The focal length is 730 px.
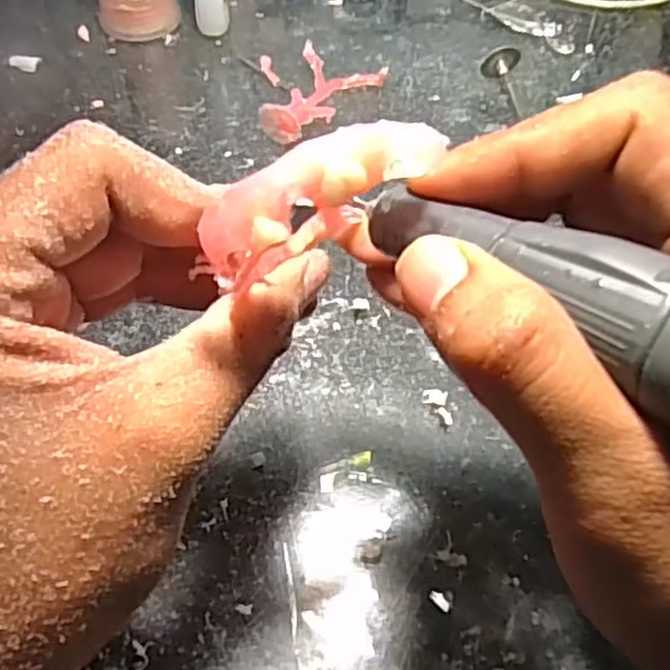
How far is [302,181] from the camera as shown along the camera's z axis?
140 millimetres

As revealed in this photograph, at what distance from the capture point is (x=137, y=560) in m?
0.150

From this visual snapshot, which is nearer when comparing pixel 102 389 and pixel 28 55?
pixel 102 389

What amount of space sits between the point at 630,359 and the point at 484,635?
0.128m

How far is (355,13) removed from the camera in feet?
1.371

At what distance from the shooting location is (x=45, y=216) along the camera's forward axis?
5.42 inches

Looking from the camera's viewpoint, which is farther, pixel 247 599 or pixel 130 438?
pixel 247 599

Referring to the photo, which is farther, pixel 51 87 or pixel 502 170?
pixel 51 87

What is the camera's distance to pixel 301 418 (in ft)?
0.853

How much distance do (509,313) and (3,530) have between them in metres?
0.102

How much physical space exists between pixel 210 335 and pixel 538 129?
0.080 meters

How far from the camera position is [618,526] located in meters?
0.125

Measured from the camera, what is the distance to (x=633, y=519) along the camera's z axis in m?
0.125

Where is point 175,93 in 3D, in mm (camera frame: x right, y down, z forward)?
(-82, -124, 372)

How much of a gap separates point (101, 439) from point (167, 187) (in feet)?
0.175

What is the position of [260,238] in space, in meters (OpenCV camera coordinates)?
(-0.014, -0.019, 0.141)

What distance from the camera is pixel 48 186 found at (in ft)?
0.452

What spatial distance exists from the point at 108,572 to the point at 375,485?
115 millimetres

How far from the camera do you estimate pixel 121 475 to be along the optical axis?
0.471 feet

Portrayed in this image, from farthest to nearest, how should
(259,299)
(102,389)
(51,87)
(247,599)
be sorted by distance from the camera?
(51,87) → (247,599) → (259,299) → (102,389)

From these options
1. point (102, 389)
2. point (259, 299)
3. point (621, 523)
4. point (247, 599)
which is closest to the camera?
point (621, 523)

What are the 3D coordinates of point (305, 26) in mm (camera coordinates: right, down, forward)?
(-17, -173, 407)

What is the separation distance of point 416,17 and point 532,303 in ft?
1.122
